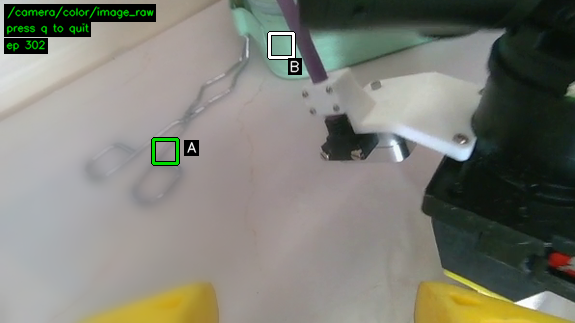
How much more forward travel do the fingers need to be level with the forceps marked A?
approx. 259 mm

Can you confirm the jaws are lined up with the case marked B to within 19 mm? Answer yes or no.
no

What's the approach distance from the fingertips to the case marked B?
approx. 330 mm

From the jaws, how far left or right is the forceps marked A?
141 mm to the left

